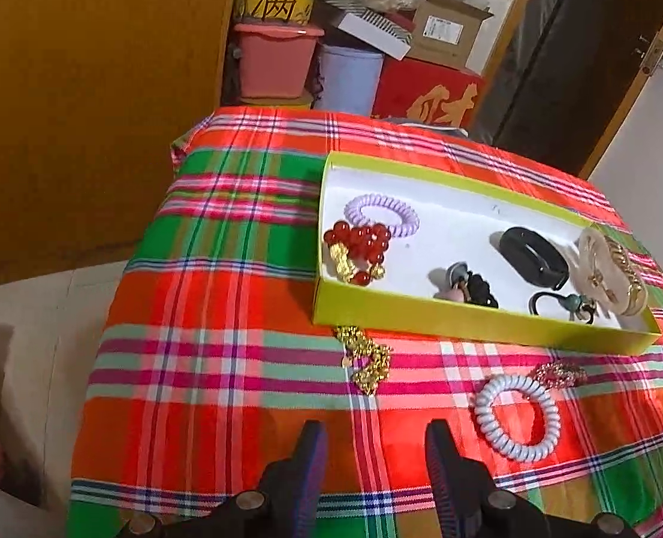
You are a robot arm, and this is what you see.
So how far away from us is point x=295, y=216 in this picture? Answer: That's 26.9 cm.
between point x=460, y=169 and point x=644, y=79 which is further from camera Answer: I think point x=644, y=79.
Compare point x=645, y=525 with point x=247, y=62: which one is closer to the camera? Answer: Point x=645, y=525, I think.
